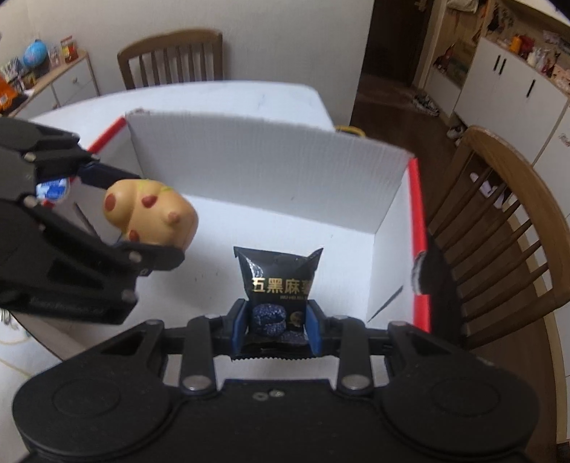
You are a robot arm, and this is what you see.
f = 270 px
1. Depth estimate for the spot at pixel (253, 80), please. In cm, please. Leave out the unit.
107.2
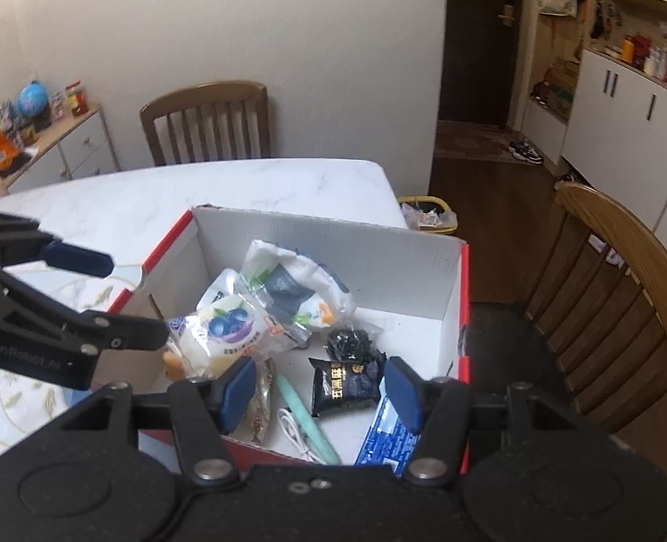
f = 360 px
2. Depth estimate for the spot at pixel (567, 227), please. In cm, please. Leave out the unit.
177.6
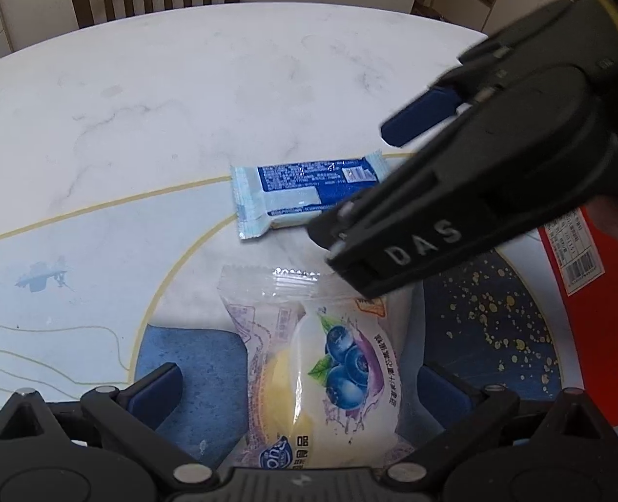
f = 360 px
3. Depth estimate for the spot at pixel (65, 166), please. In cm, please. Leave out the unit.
21.0
